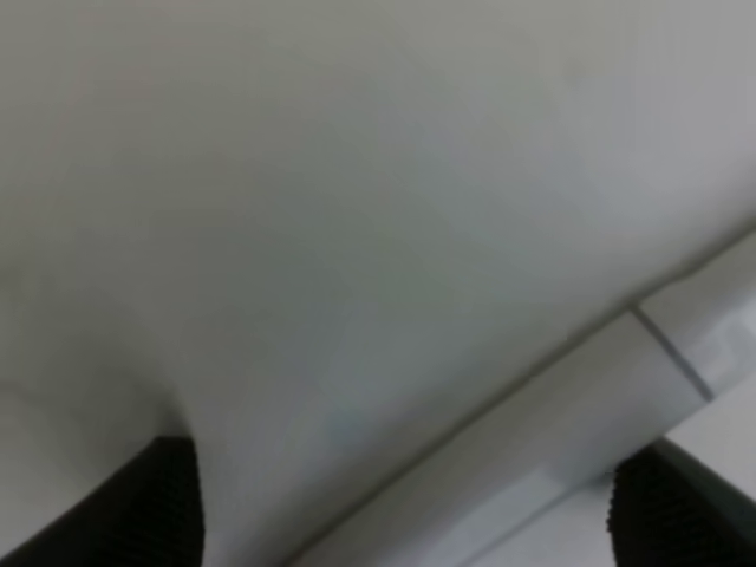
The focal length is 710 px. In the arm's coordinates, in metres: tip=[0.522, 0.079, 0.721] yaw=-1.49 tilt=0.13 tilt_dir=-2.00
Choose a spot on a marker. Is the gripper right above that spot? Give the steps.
Marker: pixel (555, 443)
Where the gripper would land: (402, 453)
Error right in the image ≈ 0.027 m
Error up in the image ≈ 0.000 m
Image right, in the arm's axes = (cos(yaw), sin(yaw)) = (cos(-1.49), sin(-1.49)) = (0.081, -0.997)
Image up, in the arm's axes = (-sin(yaw), cos(yaw)) = (0.997, 0.081)
Move = error right × image right + error up × image up = 0.027 × (0.081, -0.997) + 0.000 × (0.997, 0.081) = (0.002, -0.027) m
New position = tip + move = (0.522, 0.079) + (0.002, -0.027) = (0.524, 0.052) m
Distance to move = √(0.002² + (-0.027)²) = 0.027 m
Lined up (within 0.02 m)? 0.027 ≥ 0.02, so no
